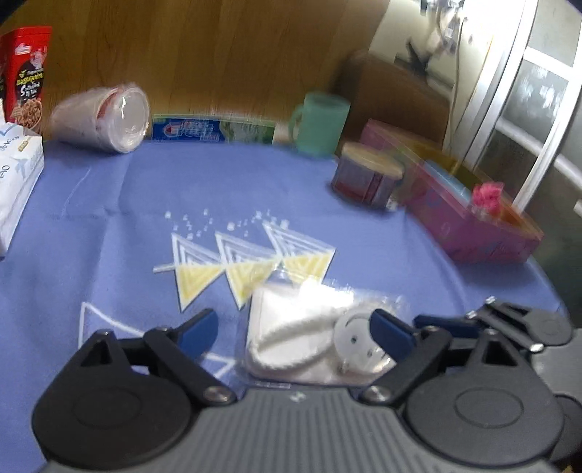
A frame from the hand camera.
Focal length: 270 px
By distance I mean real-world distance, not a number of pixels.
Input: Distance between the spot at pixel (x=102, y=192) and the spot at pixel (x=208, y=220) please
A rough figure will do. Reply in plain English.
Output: That's roughly 117 mm.
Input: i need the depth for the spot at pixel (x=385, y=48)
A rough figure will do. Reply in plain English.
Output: Estimated at 445 mm.
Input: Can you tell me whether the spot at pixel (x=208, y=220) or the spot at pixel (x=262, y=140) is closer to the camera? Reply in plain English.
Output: the spot at pixel (x=208, y=220)
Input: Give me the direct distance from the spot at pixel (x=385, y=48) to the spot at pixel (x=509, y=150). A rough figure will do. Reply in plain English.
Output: Close to 469 mm.
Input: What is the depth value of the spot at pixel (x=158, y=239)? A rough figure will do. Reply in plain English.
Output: Maybe 189 mm.
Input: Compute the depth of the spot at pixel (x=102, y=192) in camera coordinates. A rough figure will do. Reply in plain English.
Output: 210 mm or so.
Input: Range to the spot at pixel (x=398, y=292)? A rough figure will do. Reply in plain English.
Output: Somewhere near 225 mm.
